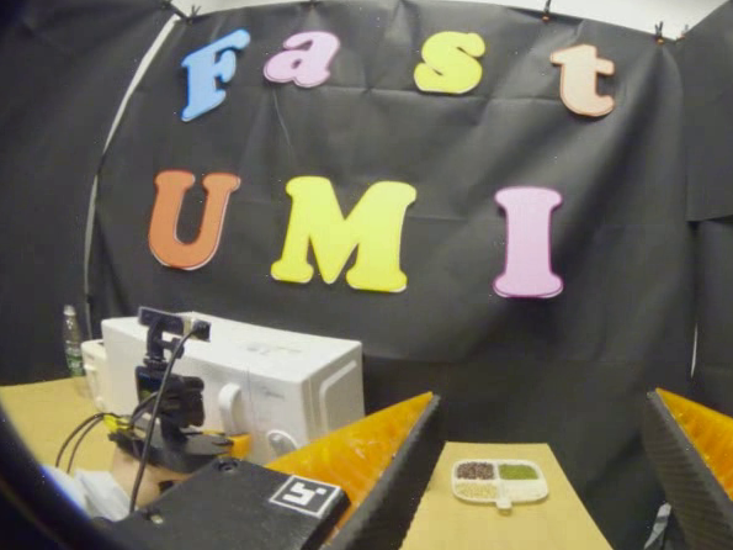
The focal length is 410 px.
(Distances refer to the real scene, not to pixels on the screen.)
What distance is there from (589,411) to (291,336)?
0.711 metres

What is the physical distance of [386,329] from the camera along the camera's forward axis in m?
0.945

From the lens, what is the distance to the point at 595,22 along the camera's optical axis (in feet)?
2.796

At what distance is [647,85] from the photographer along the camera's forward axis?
764mm

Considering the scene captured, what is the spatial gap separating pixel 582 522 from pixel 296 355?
21.25 inches

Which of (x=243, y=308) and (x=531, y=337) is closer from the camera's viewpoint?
(x=531, y=337)

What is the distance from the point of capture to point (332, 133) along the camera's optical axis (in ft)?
3.376

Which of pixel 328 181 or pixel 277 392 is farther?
pixel 328 181

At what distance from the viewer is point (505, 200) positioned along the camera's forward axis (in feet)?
2.895

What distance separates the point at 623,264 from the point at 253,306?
3.118 feet

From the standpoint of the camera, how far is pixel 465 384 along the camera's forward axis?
34.96 inches

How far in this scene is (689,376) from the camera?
69.6 centimetres

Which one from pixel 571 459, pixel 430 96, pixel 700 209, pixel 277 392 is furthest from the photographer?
pixel 430 96

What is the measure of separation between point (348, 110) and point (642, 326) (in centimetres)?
101.1

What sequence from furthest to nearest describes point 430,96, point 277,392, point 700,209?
point 430,96 > point 700,209 > point 277,392

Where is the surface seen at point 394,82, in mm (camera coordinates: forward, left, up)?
(1003, -36, 608)

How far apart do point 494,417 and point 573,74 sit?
1066 mm

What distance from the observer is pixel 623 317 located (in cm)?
77.5

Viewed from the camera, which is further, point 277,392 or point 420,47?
point 420,47

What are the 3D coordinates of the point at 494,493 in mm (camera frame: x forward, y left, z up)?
(560, -171, -430)

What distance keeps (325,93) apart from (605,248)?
91.4cm

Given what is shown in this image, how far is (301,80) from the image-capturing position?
1048 mm

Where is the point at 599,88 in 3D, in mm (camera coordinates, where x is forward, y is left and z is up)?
(830, -597, 596)
